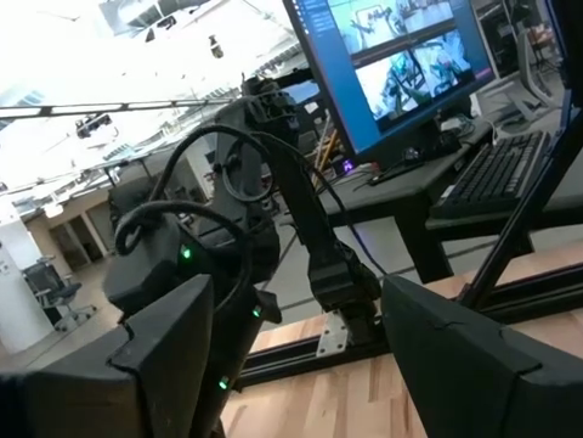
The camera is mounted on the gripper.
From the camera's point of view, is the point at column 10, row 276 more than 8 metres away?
no

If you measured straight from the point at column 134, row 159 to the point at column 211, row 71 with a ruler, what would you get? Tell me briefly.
Roughly 1.6 metres in a straight line.

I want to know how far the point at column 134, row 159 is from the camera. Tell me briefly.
It's about 5.2 metres away.

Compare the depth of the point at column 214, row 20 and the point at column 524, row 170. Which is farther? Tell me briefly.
I'd go with the point at column 214, row 20.

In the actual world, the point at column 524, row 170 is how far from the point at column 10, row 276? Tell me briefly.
About 5.6 metres, straight-line.

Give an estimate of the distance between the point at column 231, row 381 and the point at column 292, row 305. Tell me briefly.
They're about 2.8 metres apart.

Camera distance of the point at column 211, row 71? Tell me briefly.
It's about 5.0 metres away.

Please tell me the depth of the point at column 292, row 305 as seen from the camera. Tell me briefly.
About 3.1 metres from the camera.

